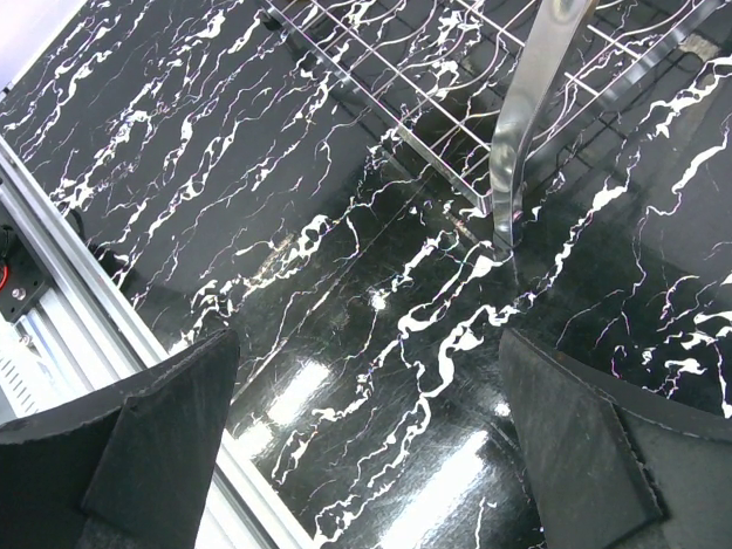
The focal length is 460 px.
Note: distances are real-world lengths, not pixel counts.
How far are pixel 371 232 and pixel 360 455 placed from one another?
0.624ft

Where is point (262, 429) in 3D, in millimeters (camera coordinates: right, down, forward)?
(-90, 135, 397)

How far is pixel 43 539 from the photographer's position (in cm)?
6.4

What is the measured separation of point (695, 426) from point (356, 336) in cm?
33.0

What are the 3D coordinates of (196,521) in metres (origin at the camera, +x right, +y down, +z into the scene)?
(-0.043, 0.062, 0.114)

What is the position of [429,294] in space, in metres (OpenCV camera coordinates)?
(0.053, 0.017, 0.382)

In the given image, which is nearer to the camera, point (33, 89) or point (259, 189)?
point (259, 189)

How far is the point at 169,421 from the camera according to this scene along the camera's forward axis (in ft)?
0.32

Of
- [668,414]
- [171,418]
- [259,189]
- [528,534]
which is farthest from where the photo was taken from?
[259,189]

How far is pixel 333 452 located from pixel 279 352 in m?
0.10

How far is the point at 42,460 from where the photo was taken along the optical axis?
6.1cm

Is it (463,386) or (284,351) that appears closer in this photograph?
(463,386)

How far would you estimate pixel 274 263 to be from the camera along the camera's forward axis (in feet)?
1.44

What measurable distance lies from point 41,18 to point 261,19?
1.287 ft

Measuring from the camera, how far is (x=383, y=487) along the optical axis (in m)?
0.35

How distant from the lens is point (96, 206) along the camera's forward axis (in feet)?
1.77

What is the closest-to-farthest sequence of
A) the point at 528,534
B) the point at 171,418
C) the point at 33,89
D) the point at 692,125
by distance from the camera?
the point at 171,418, the point at 528,534, the point at 692,125, the point at 33,89

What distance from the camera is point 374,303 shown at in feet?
1.30

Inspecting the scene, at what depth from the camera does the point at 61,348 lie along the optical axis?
495 mm

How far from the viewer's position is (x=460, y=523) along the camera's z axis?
12.91 inches

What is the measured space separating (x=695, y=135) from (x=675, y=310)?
14.1cm

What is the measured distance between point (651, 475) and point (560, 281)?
30.4cm

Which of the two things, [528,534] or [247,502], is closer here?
[528,534]
